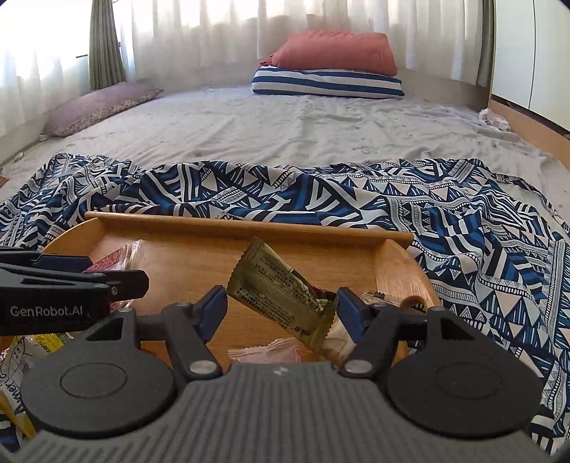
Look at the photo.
Check which of the spot at 147,164 and the gold packet seen at 281,292 is farther from the camera. Use a full sentence. Answer: When the spot at 147,164 and the gold packet seen at 281,292 are compared by camera distance, the farther is the spot at 147,164.
Check which of the spot at 176,340 and the spot at 86,114 is farther from the camera. Use a full sentence. Answer: When the spot at 176,340 and the spot at 86,114 are compared by camera distance, the farther is the spot at 86,114.
Check which of the spot at 310,88 and the spot at 419,268 is farther from the camera. Use a full sentence. Answer: When the spot at 310,88 and the spot at 419,268 are compared by camera distance, the farther is the spot at 310,88.
